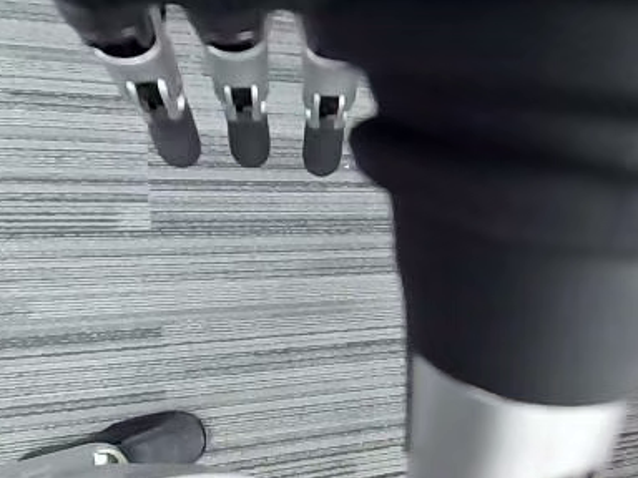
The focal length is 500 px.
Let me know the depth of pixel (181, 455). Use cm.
52.6 centimetres
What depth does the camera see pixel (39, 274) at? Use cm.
53.9 centimetres
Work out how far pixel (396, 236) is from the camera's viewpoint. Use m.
0.064 metres
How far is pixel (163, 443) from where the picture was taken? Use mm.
521 millimetres
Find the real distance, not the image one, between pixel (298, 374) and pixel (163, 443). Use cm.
16.5 centimetres
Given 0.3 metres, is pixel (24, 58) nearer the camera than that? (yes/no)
No
